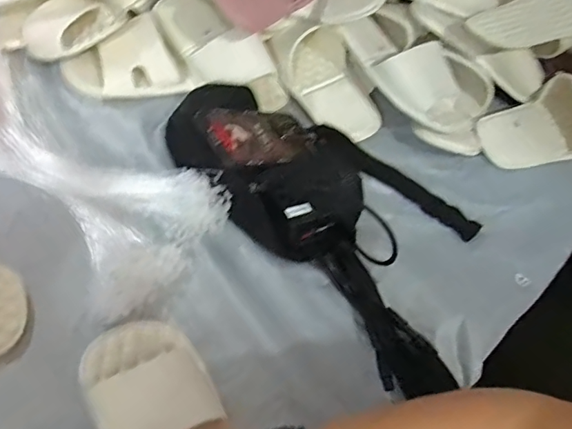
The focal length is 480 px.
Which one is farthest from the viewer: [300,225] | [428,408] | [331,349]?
[300,225]

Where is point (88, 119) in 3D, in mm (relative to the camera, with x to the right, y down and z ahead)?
(-248, -119, 596)

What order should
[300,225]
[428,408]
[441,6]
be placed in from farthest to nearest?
[441,6] > [300,225] > [428,408]

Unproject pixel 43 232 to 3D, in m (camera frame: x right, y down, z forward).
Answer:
(-0.254, 0.018, 0.495)

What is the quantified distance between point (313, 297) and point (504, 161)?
0.326 metres

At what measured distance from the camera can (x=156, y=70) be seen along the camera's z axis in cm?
62.7

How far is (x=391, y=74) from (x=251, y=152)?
0.229 m

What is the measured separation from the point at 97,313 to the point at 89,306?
0.039ft

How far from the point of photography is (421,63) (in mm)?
607

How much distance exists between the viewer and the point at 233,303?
0.456 m

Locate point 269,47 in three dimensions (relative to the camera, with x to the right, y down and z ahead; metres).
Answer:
(-0.023, -0.231, 0.671)

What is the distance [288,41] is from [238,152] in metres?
0.251

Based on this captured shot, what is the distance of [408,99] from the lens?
60.3 centimetres

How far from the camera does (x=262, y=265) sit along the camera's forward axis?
489 mm

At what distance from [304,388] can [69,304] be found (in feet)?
0.737

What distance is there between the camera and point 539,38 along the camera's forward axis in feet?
2.175

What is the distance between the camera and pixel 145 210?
0.498m

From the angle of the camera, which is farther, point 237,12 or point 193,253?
point 237,12

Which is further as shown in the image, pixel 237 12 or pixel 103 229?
pixel 237 12

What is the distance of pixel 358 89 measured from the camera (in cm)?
65.5

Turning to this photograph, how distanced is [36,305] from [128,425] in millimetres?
154

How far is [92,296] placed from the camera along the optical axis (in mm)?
435
